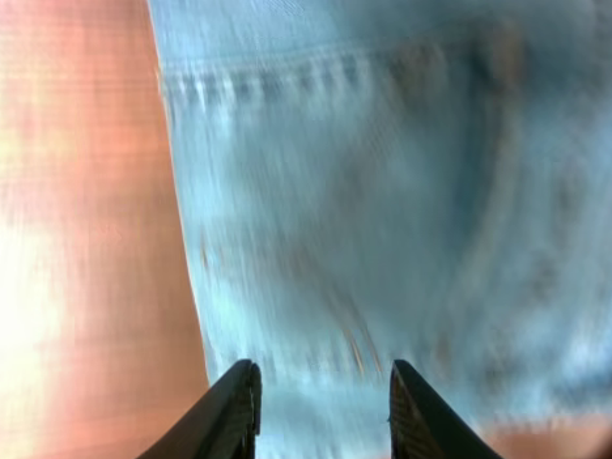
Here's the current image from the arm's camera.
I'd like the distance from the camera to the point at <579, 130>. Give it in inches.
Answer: I'd estimate 7.9 inches.
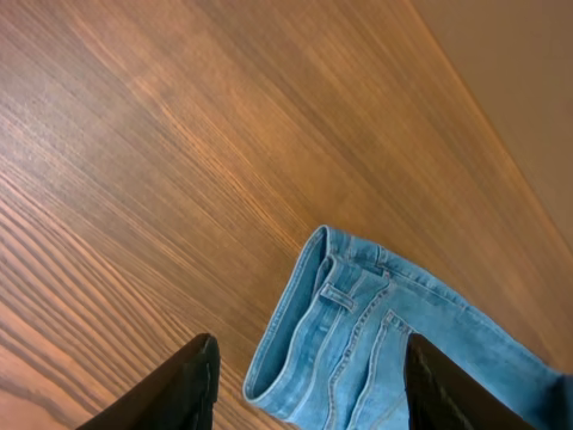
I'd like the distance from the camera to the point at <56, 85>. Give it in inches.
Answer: I'd estimate 13.0 inches.
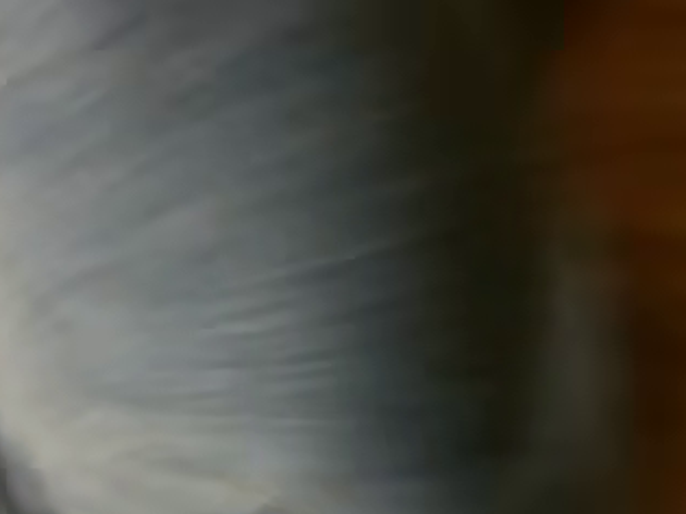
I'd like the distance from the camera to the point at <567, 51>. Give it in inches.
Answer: I'd estimate 2.6 inches.
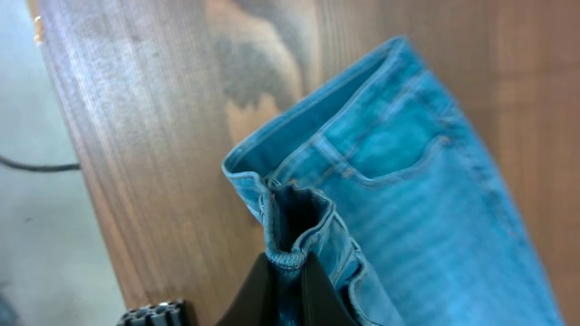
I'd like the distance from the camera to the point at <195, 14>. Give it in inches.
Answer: I'd estimate 10.3 inches.
